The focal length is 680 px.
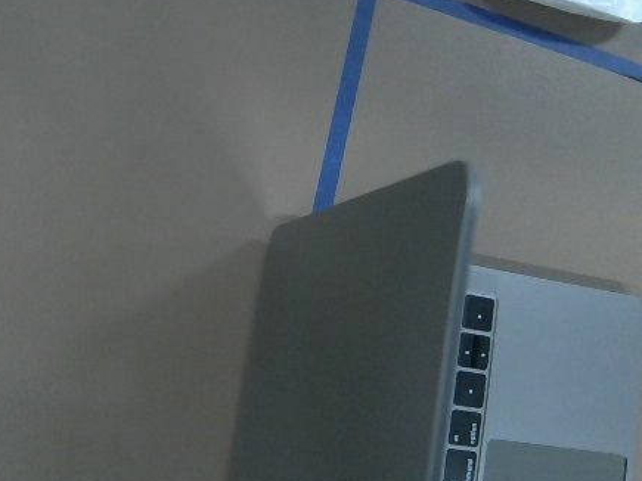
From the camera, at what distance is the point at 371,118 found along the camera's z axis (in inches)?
13.82

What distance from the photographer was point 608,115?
39.7 cm

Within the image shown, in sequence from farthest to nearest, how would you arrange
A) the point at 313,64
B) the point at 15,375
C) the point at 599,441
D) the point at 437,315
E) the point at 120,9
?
the point at 599,441, the point at 313,64, the point at 120,9, the point at 15,375, the point at 437,315

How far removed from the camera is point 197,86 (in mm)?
322

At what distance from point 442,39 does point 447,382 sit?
0.260 metres

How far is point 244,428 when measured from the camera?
0.317 metres

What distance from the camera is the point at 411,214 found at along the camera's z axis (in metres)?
0.175

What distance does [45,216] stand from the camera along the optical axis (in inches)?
11.74

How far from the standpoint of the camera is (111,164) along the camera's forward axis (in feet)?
1.011

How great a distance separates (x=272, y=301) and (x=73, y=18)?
160 mm

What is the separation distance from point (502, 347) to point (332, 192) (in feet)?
0.382

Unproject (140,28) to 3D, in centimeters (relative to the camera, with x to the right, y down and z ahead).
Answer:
(-8.5, -10.0, 31.5)

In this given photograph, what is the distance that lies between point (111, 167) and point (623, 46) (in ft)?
0.967

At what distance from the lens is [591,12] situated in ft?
1.238

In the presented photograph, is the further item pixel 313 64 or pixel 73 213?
pixel 313 64

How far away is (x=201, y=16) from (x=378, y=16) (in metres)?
0.093

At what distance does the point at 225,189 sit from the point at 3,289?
10.9cm

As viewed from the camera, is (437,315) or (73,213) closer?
(437,315)

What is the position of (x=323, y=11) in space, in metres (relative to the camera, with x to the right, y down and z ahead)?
(0.002, -0.117, 0.345)

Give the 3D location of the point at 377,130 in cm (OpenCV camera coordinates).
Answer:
(2.9, -5.6, 35.2)

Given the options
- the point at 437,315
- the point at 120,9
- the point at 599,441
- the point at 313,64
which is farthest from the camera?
the point at 599,441

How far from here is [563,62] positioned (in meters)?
0.389

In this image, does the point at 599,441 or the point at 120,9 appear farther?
the point at 599,441
